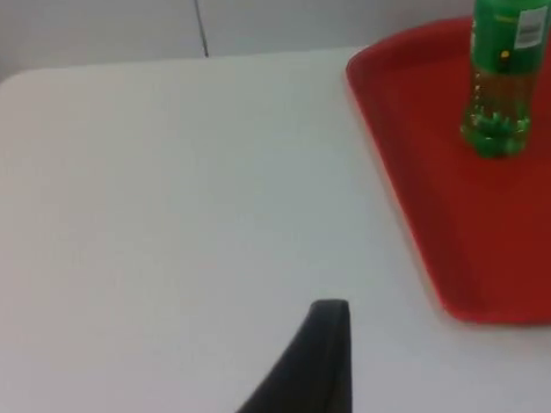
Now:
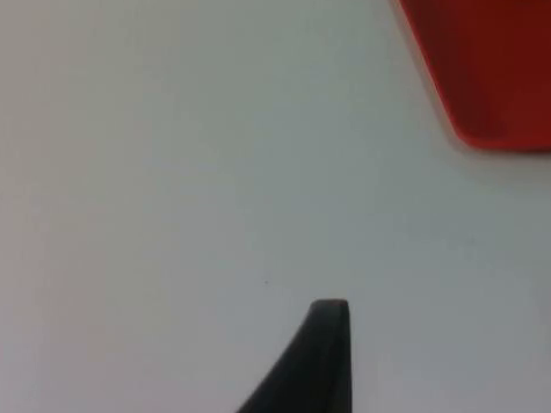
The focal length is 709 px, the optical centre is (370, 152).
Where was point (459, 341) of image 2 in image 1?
out of view
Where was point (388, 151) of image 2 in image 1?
[376, 325]
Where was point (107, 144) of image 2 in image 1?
[97, 323]
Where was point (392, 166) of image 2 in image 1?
[380, 341]
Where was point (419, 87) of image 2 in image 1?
[406, 256]
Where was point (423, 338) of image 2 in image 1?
out of view
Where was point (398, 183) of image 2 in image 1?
[386, 360]
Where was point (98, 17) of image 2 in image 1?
[94, 190]
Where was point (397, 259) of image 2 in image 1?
out of view
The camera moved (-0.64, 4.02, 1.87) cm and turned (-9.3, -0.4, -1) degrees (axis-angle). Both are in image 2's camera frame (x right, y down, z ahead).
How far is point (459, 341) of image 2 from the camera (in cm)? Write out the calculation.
Match in image 1: out of view, so can't triangulate
Depth ≈ 41.4 cm
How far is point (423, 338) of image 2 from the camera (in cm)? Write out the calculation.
Match in image 1: out of view, so can't triangulate
Depth ≈ 41.6 cm
